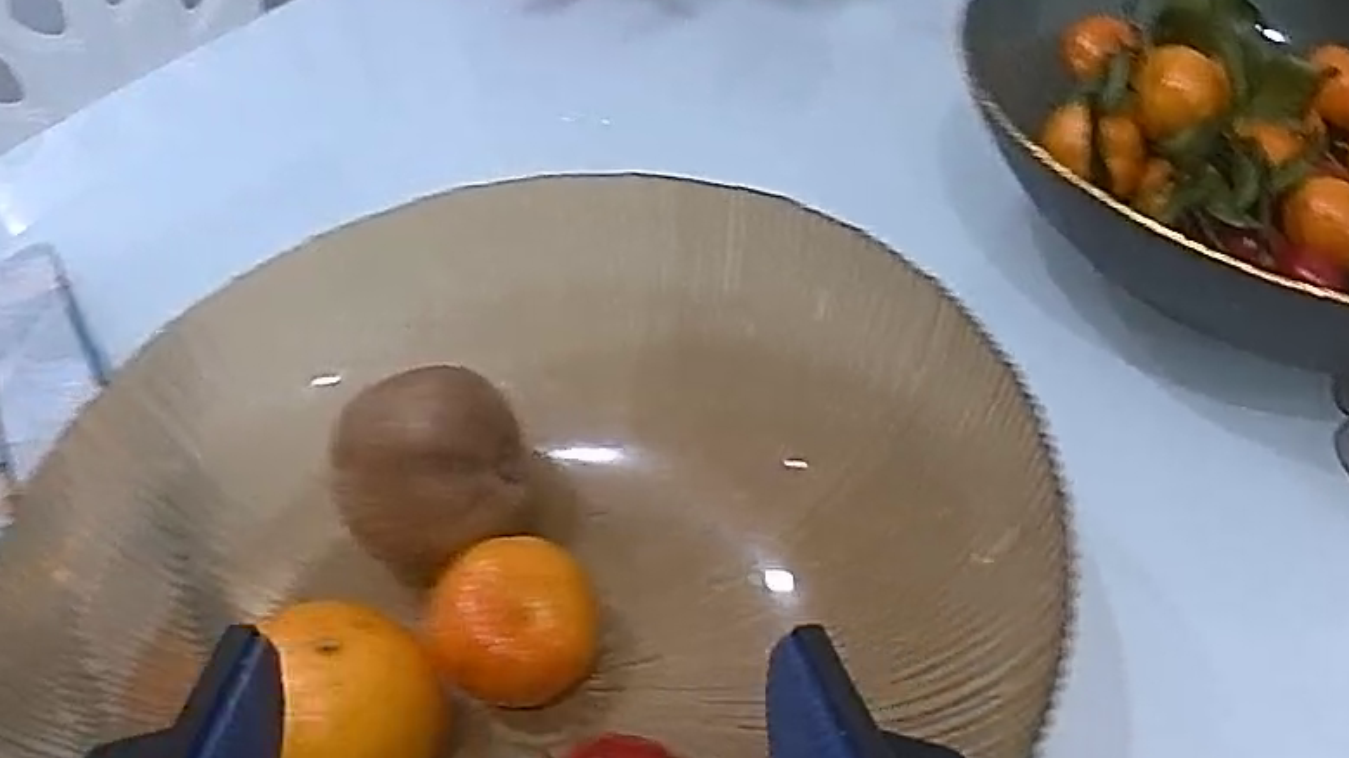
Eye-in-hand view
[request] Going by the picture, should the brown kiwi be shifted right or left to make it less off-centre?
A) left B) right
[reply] B)
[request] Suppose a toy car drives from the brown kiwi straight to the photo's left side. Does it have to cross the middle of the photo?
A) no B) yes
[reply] A)
